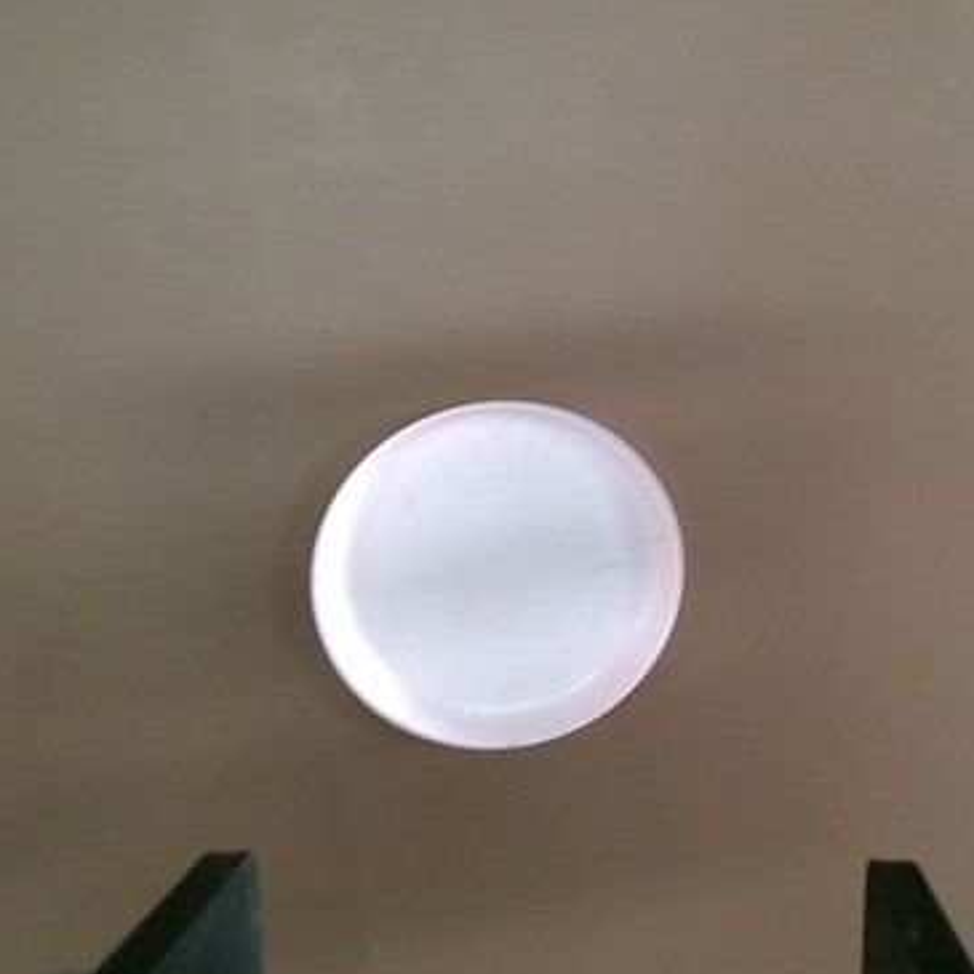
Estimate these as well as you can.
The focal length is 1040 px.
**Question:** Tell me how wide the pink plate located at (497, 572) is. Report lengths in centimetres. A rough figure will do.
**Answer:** 19

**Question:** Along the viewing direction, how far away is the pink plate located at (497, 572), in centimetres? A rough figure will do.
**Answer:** 54

